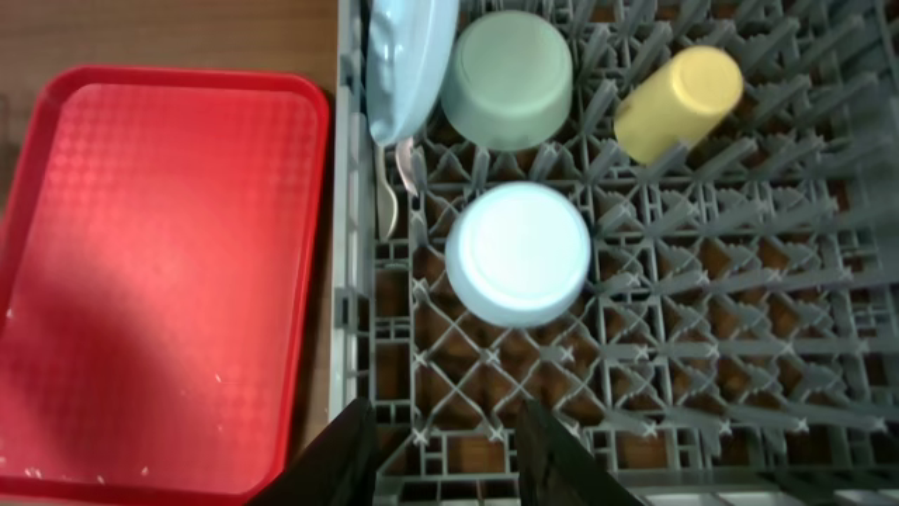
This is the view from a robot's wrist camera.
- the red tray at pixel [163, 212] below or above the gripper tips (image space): above
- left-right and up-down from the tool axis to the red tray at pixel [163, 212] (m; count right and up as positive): -0.28, -0.08
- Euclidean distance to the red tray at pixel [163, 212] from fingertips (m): 0.45
